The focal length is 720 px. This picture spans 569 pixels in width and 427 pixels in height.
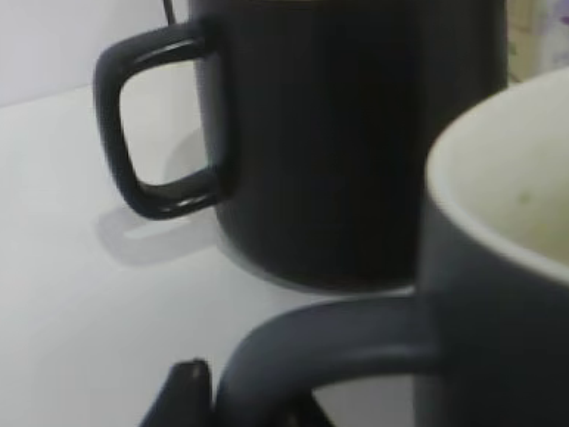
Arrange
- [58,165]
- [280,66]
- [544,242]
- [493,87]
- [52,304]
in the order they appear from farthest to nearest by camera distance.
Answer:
[58,165], [52,304], [493,87], [280,66], [544,242]

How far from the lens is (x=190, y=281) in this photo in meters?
0.21

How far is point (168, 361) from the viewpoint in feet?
0.62

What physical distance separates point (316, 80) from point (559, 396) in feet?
0.35

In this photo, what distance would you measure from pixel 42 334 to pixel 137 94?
0.15 metres

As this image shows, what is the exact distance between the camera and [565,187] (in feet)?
0.39

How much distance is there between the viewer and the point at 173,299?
20.8 centimetres

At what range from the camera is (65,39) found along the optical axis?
1.063 feet

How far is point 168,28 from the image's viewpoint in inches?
7.24

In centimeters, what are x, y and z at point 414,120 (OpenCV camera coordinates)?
(3.0, -2.2, 17.5)

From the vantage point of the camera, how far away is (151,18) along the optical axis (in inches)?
13.13

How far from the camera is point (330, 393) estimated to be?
175 millimetres

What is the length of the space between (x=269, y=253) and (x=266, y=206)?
1.6 centimetres

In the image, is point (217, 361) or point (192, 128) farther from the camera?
point (192, 128)

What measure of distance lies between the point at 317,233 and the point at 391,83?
0.143 feet

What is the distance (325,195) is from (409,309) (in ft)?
0.31

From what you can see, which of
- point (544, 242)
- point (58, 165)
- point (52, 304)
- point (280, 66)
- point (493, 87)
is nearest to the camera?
point (544, 242)

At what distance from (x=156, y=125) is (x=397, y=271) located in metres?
0.14

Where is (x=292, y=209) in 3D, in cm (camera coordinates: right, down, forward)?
(0.2, -0.1, 18.9)

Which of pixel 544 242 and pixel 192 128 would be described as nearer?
pixel 544 242

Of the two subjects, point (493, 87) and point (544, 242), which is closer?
point (544, 242)

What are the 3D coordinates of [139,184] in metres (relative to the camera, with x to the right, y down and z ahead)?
(-0.040, -0.008, 0.199)

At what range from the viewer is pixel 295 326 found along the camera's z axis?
91mm
